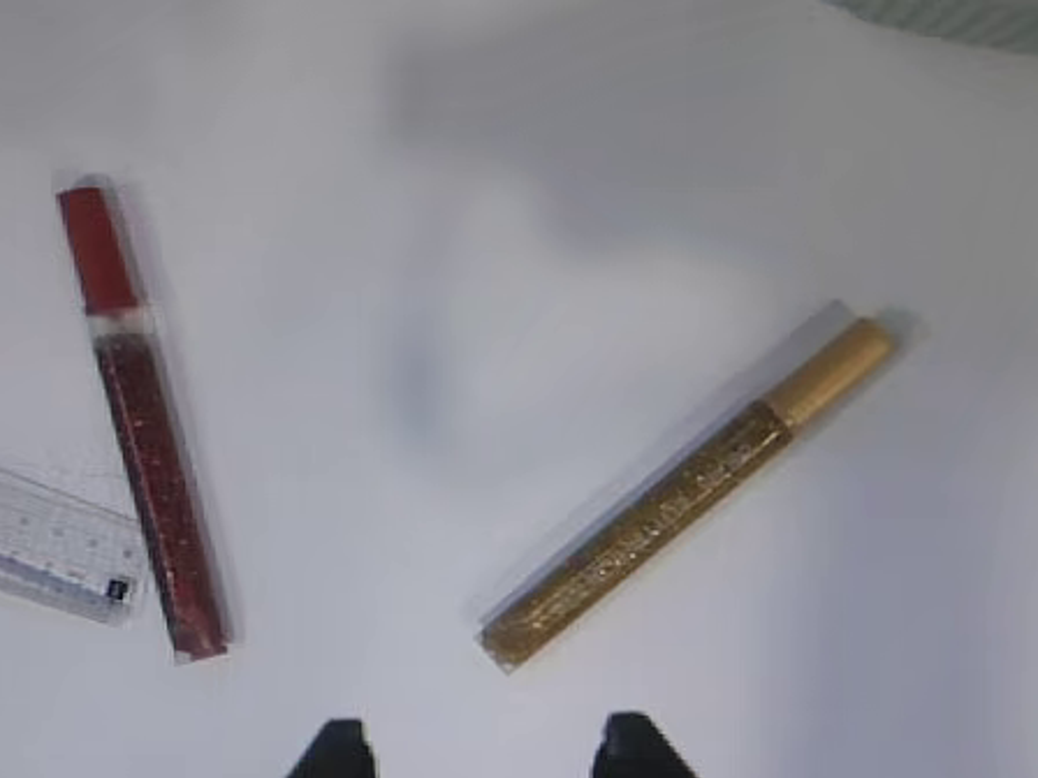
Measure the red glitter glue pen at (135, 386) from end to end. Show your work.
Physical size ≈ 13.1 cm
Edge pixels: (86, 185), (202, 658)
Size in pixels = sqrt((202 - 86)^2 + (658 - 185)^2) = 487 px
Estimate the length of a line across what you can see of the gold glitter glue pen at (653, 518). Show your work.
Physical size ≈ 13.1 cm
Edge pixels: (489, 654), (884, 329)
Size in pixels = sqrt((884 - 489)^2 + (654 - 329)^2) = 512 px
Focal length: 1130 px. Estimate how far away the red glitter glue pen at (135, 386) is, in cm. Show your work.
Distance from the camera = focal length * physical size / size in pixels = 1130 * 13.1 / 487 = 30.4 cm
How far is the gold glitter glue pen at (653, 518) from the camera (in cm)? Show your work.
Distance from the camera = focal length * physical size / size in pixels = 1130 * 13.1 / 512 = 28.9 cm
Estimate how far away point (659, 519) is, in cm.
29.5
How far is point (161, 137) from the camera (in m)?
0.307
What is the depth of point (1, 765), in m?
0.343
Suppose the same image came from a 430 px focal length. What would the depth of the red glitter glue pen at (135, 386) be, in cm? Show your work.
Distance from the camera = focal length * physical size / size in pixels = 430 * 13.1 / 487 = 11.6 cm
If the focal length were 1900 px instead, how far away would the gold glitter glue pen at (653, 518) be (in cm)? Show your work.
Distance from the camera = focal length * physical size / size in pixels = 1900 * 13.1 / 512 = 48.6 cm
